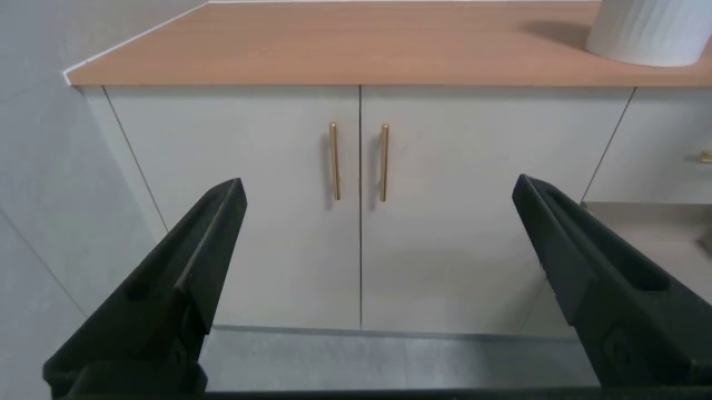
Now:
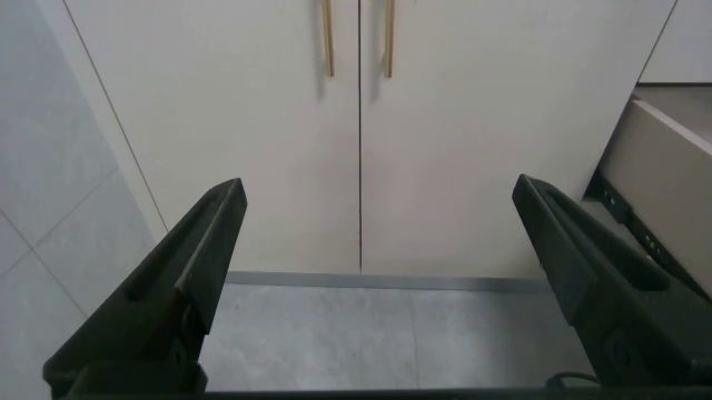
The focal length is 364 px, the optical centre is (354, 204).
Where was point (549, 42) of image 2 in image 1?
[511, 176]
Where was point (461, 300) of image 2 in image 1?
[448, 347]
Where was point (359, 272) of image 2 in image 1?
[359, 327]
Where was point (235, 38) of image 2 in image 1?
[260, 169]
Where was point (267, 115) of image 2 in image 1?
[284, 218]
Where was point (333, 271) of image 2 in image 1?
[337, 327]
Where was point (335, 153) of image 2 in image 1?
[340, 245]
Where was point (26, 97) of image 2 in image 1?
[97, 220]
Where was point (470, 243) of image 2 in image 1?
[453, 308]
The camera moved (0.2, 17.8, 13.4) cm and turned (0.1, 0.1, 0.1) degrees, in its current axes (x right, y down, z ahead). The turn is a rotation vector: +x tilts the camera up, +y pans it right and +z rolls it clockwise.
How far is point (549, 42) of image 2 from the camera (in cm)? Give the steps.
Match in image 1: (511, 176)
Lens distortion: small
Without the rotation = (511, 176) rotated by (-0.1, -0.1, -0.1) degrees = (510, 176)
Parallax in y = 176 - 42 = 134 px
Pixels from centre = 176 - 204 = -28 px
Depth = (focal length * move down - pixels from centre * move ahead) / parallax = (364 * 17.8 - (-28) * 13.4) / 134 = (6479.2 - (-375.2)) / 134 = 6854.4 / 134 = 51.2 cm
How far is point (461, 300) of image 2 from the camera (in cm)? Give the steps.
Match in image 1: (448, 347)
Lens distortion: small
Without the rotation = (448, 347) rotated by (-0.1, -0.1, -0.1) degrees = (448, 348)
Parallax in y = 348 - 300 = 48 px
Pixels from centre = 348 - 204 = 144 px
Depth = (focal length * move down - pixels from centre * move ahead) / parallax = (364 * 17.8 - 144 * 13.4) / 48 = (6479.2 - 1929.6) / 48 = 4549.6 / 48 = 94.8 cm
